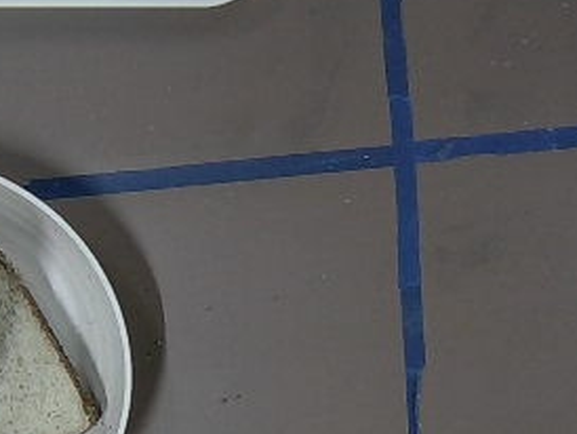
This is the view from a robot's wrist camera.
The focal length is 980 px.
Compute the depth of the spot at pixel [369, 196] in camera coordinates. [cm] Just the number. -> 45.6
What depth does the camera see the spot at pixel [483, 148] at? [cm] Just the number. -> 45.5
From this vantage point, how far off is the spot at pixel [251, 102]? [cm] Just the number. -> 45.1
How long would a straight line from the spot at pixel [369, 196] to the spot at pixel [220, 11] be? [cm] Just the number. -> 10.8
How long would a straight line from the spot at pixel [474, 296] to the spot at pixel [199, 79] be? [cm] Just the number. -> 16.2
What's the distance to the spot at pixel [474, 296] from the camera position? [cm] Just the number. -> 46.1
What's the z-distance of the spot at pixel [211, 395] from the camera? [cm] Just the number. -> 46.4
